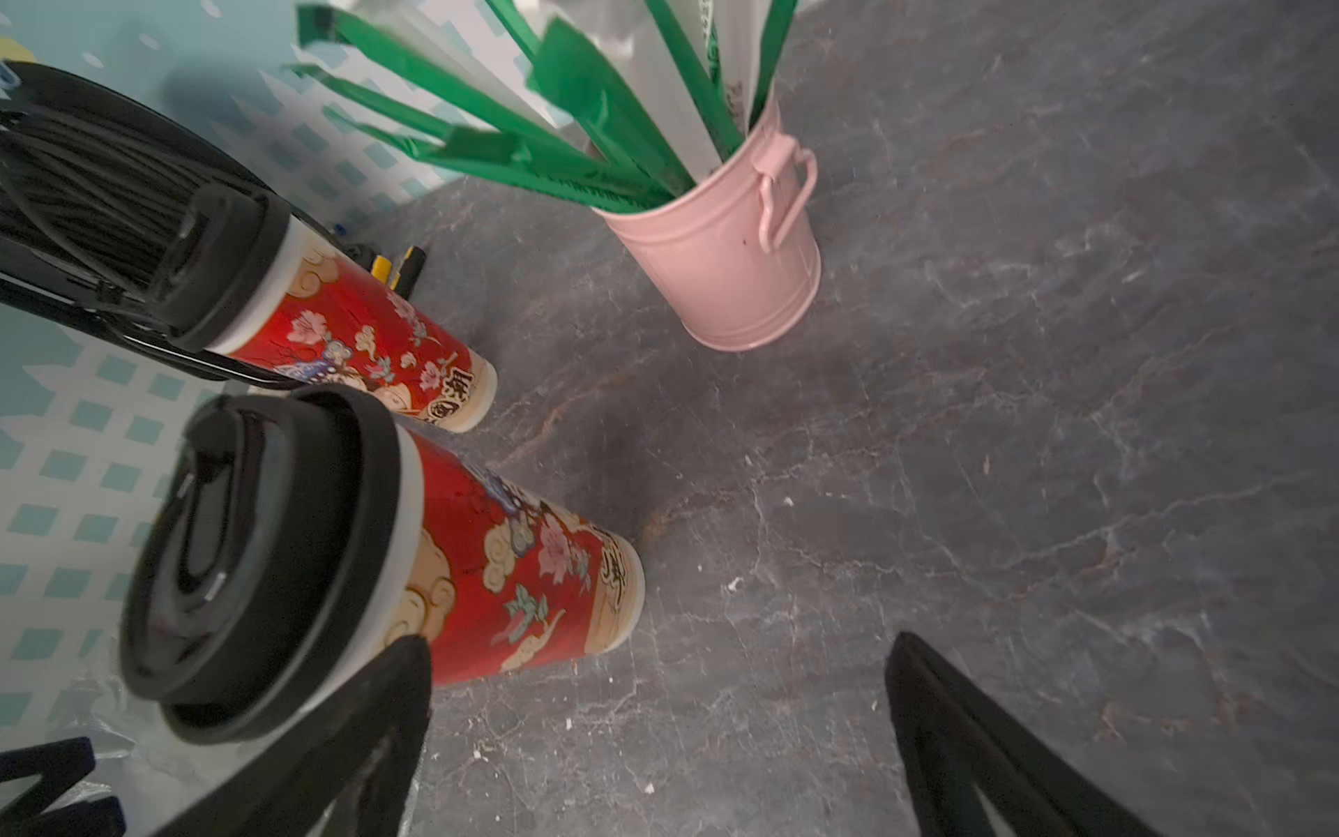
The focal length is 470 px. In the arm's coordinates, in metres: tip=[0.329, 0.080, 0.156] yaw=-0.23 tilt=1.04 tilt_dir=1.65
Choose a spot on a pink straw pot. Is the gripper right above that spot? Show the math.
Pink straw pot: at (732, 263)
Spot straight below the gripper: (806, 678)
Error right in the image ~ 0.005 m (as if seen from straight overhead; perspective puts the point's pixel left of the landing spot)
Error up in the image ~ 0.158 m
Image right, in the arm's axes = (cos(yaw), sin(yaw)) = (cos(-0.23), sin(-0.23)) = (0.974, -0.228)
Image up, in the arm's axes = (-sin(yaw), cos(yaw)) = (0.228, 0.974)
Move = error right * image right + error up * image up = 0.005 * (0.974, -0.228) + 0.158 * (0.228, 0.974) = (0.041, 0.153) m
New position = tip + move = (0.329, 0.080) + (0.041, 0.153) = (0.370, 0.233) m
Distance to move = sqrt(0.041**2 + 0.153**2) = 0.158 m
Lined up (within 0.02 m)? 0.158 >= 0.02, so no
